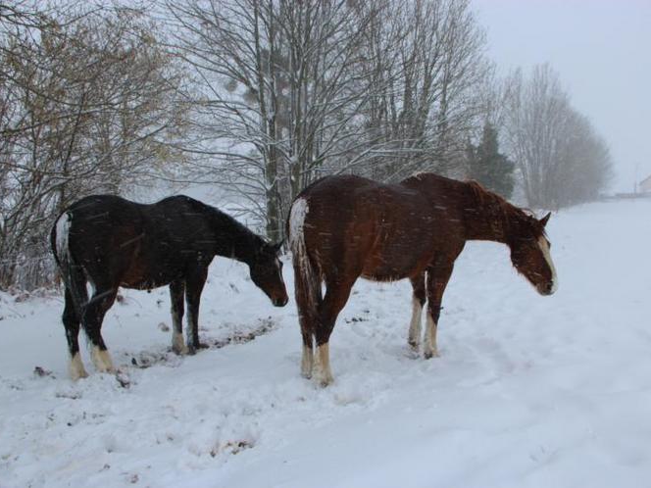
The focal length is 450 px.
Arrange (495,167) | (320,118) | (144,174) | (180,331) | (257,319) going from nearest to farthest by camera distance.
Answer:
(180,331)
(257,319)
(144,174)
(320,118)
(495,167)

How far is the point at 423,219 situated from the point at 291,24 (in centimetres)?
794

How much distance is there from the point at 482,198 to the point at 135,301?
202 inches

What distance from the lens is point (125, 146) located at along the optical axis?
8232 millimetres

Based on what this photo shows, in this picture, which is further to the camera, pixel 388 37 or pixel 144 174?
pixel 388 37

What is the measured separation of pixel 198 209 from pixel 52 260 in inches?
197

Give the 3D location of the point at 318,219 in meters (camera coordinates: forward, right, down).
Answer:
(3.91, -0.06, -0.21)

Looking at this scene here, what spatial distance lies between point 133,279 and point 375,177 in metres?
10.1

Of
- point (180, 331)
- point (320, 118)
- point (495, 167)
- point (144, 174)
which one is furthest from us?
point (495, 167)

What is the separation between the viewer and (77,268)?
412 centimetres

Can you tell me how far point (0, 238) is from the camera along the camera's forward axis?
7.88 meters

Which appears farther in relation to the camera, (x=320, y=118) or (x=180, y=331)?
(x=320, y=118)

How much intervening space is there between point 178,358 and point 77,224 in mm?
1705

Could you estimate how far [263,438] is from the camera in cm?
308

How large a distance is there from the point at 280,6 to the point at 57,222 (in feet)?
27.7

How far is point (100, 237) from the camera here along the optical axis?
4.11m

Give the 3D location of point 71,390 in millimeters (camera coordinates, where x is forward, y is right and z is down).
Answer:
(3742, -2107, 1215)

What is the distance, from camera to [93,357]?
13.6ft

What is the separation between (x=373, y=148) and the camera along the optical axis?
11.7 metres

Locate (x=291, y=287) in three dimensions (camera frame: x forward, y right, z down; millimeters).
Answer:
(8277, -620, 803)

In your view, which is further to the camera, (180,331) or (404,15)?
(404,15)

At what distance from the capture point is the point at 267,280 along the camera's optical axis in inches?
211

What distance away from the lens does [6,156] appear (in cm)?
769
